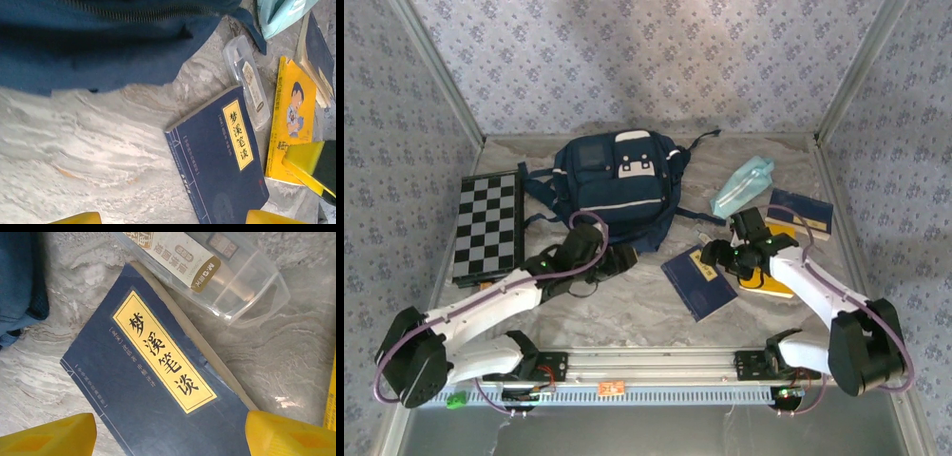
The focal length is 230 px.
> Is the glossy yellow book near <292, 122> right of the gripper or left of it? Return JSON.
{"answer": "right"}
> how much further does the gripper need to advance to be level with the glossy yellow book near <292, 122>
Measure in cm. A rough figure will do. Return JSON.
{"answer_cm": 31}
